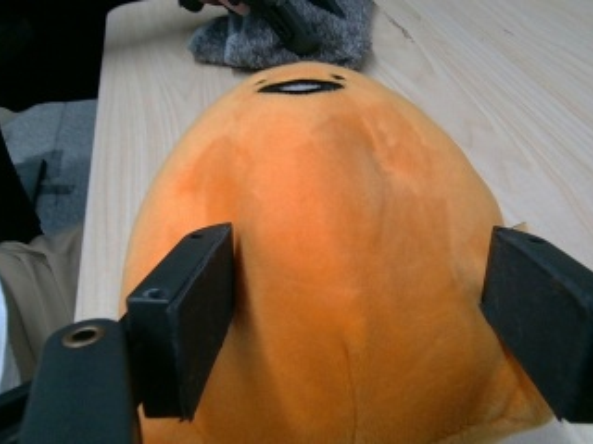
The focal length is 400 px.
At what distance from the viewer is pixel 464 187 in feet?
0.384

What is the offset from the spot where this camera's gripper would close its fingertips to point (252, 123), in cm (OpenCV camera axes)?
(-2.8, -3.7, 0.5)

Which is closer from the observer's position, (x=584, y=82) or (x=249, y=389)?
(x=249, y=389)

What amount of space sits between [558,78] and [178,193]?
0.299 meters

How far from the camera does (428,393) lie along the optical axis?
9.0 centimetres

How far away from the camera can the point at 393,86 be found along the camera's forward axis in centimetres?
29.9

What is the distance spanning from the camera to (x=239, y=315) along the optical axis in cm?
9.6

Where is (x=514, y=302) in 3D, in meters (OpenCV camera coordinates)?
(0.047, 0.017, 0.084)

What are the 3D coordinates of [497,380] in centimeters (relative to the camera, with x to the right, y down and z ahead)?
(4.8, 3.8, 9.3)

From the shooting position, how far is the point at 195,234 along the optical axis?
9.3 centimetres

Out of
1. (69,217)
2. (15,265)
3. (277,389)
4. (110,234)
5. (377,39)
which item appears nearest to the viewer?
(277,389)

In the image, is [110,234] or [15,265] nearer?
[110,234]

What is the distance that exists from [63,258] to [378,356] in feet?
1.036

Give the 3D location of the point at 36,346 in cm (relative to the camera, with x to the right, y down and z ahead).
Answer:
(-17.2, 8.3, 27.4)

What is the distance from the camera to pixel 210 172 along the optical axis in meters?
0.114

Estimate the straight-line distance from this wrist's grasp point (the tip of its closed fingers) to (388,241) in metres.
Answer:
0.018

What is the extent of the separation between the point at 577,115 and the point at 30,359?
0.393m

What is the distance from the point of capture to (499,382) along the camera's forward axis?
0.093 meters

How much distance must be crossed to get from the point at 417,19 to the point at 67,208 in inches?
46.75

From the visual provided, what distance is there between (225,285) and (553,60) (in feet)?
1.090

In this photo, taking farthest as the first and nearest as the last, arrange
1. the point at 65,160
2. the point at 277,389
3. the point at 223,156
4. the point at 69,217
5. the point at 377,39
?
the point at 65,160, the point at 69,217, the point at 377,39, the point at 223,156, the point at 277,389

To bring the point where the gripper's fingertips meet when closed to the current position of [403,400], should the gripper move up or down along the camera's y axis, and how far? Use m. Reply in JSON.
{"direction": "down", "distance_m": 0.032}

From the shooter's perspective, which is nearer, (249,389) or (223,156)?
(249,389)

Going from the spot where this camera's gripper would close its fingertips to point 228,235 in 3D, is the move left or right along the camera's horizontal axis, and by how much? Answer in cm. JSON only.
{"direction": "left", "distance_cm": 3.1}

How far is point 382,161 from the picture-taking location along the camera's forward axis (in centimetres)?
10.7

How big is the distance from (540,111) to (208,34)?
270mm

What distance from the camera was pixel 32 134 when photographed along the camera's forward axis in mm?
1496
